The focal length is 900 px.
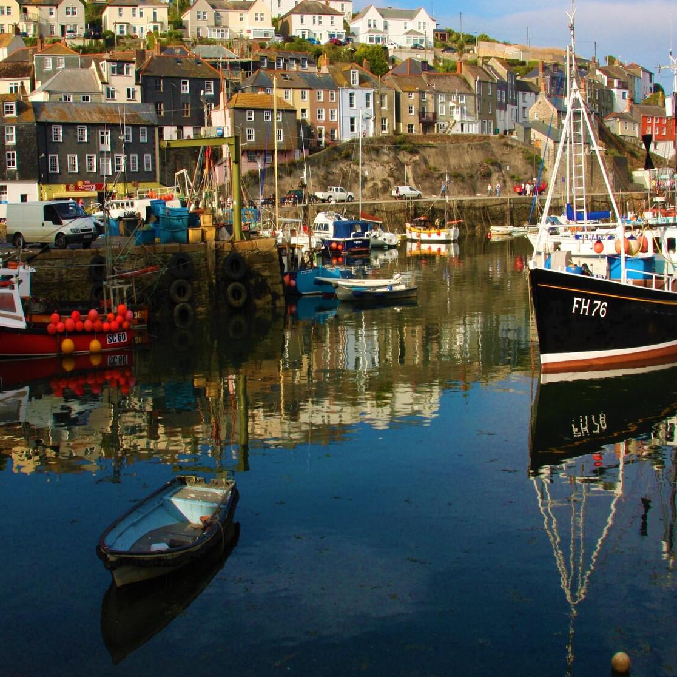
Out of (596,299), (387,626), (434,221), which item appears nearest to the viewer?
(387,626)

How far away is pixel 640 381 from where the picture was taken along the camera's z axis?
969 inches

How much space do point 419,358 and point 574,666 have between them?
18290 millimetres

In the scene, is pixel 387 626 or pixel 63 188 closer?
pixel 387 626

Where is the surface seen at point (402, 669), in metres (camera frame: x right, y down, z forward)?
(0.75, 3.87, 10.65)

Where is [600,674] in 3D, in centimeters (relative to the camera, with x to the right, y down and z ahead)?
(304, 389, 1049)

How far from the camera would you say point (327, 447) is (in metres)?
19.2

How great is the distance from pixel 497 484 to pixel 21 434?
11.2 metres

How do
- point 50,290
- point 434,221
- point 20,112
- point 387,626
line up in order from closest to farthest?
point 387,626 → point 50,290 → point 20,112 → point 434,221

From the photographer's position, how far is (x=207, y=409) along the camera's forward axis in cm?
2290

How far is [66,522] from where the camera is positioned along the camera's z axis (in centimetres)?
1535

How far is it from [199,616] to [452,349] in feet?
62.6

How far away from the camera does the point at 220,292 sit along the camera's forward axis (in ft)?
125

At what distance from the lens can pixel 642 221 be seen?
28744mm

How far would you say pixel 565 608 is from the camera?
1198cm

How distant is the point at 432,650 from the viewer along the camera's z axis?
1101cm

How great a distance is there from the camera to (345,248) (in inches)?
2317

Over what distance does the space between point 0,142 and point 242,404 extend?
42.9 meters

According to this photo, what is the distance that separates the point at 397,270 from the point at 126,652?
43300 mm

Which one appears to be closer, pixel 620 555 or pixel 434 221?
pixel 620 555

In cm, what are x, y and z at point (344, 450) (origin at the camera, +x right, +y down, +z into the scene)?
(12, 235, 1896)

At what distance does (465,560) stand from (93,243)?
28.1 meters

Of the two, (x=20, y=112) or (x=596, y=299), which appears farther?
(x=20, y=112)
